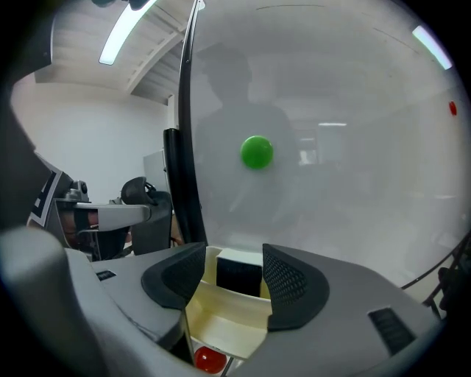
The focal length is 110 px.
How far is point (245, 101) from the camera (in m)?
0.102
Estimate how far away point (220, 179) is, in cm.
12.4
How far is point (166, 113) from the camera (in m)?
2.261
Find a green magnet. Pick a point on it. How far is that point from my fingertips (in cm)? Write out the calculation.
Where the fingertips would meet: pixel (229, 239), depth ≈ 10.7 cm
Green magnet: pixel (257, 152), depth ≈ 10.4 cm
Ahead = object depth - fingertip depth = 10.4 - 10.7 = -0.3 cm
Right of the fingertips ≈ 2.8 cm
Down from the fingertips ≈ -8.7 cm
Straight-line distance = sqrt(ahead^2 + right^2 + down^2) = sqrt((-0.3)^2 + 2.8^2 + (-8.7)^2) = 9.1 cm
